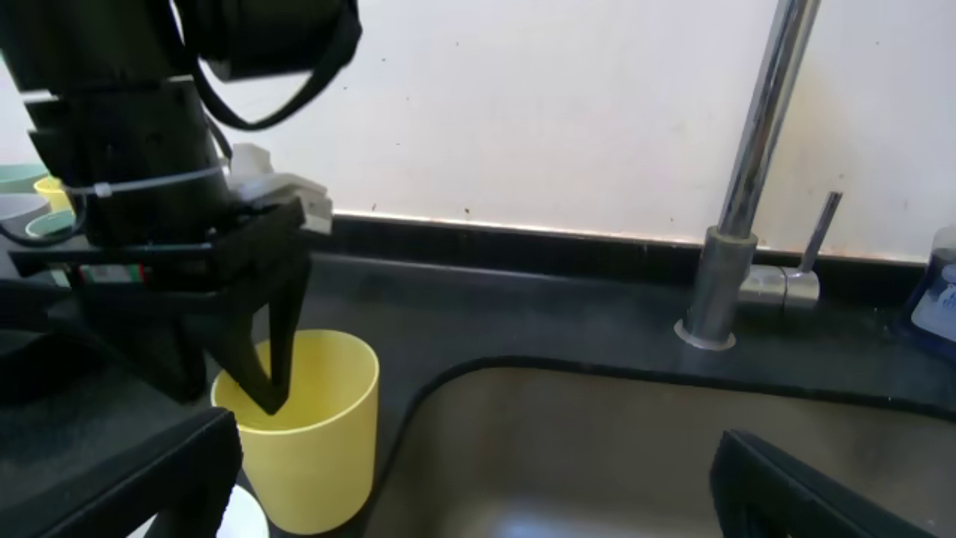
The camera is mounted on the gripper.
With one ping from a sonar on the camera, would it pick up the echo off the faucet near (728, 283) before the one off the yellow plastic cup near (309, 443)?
no

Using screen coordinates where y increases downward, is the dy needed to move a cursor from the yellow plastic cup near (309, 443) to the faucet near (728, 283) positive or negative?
negative

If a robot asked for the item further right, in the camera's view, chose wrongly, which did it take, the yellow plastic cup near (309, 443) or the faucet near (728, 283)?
the yellow plastic cup

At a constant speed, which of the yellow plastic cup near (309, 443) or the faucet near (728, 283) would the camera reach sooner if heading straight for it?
the yellow plastic cup

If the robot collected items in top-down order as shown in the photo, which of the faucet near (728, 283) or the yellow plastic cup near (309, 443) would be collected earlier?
the faucet

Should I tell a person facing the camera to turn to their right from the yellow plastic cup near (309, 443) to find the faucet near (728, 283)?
no

